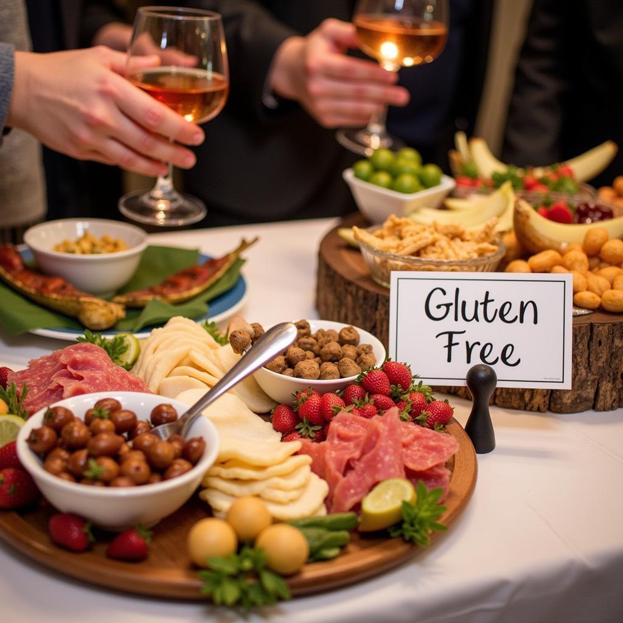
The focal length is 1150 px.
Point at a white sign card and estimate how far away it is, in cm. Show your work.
Location: (483, 327)
Edges: (390, 317), (570, 336)
Size in the image = √((570 - 390)² + (336 - 317)²) = 181 px
True size ≈ 15.7 cm
Distance from the camera = focal length · true size / size in the image = 1150 · 15.7 / 181 = 99.8 cm
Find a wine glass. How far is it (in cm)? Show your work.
Location: (177, 90)
Edges: (163, 225), (184, 8)
Size in the image = √((184 - 163)² + (225 - 8)²) = 218 px
True size ≈ 20.6 cm
Distance from the camera = focal length · true size / size in the image = 1150 · 20.6 / 218 = 108.7 cm
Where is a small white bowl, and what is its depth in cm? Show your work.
Location: (120, 497)
Edges: (30, 473), (209, 468)
Size in the image = √((209 - 30)² + (473 - 468)²) = 179 px
True size ≈ 12.2 cm
Distance from the camera = focal length · true size / size in the image = 1150 · 12.2 / 179 = 78.4 cm
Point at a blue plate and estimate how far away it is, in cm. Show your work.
Location: (214, 312)
Edges: (31, 331), (246, 299)
Size in the image = √((246 - 31)² + (331 - 299)²) = 217 px
True size ≈ 22.1 cm
Distance from the camera = focal length · true size / size in the image = 1150 · 22.1 / 217 = 117.1 cm
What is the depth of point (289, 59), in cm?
152.0
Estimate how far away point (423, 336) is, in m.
1.00
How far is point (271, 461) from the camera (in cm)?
82.6
